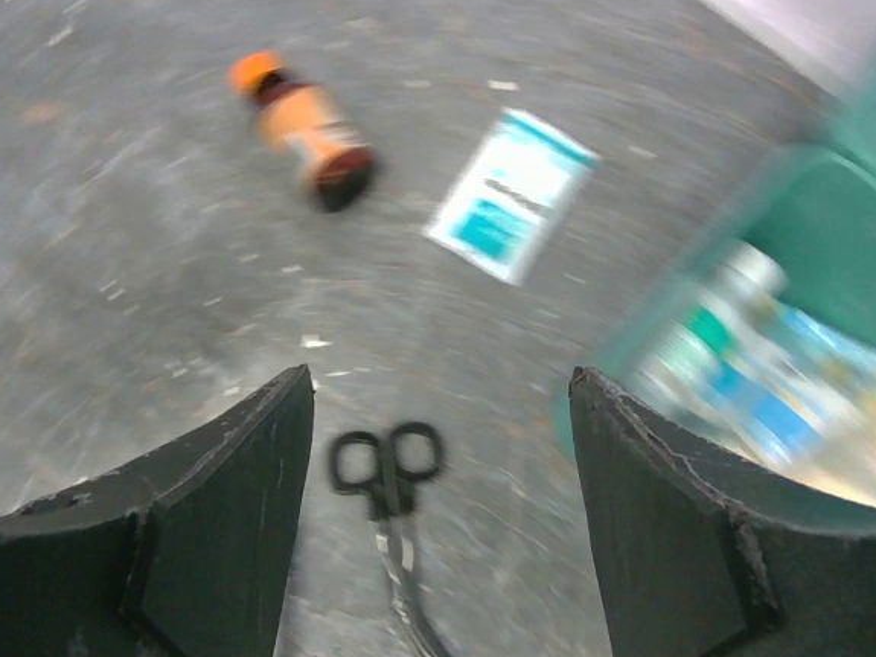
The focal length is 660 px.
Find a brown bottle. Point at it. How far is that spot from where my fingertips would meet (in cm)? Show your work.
Where the fingertips would meet: at (440, 379), depth ≈ 15.0 cm
Brown bottle: at (300, 121), depth ≈ 36.2 cm
Ahead = object depth - fingertip depth = 36.2 - 15.0 = 21.2 cm
Right of the fingertips ≈ -7.9 cm
Down from the fingertips ≈ -11.8 cm
Distance = sqrt(ahead^2 + right^2 + down^2) = sqrt(21.2^2 + (-7.9)^2 + (-11.8)^2) = 25.5 cm
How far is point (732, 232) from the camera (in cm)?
28.0
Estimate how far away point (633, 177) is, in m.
0.408
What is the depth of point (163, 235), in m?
0.387
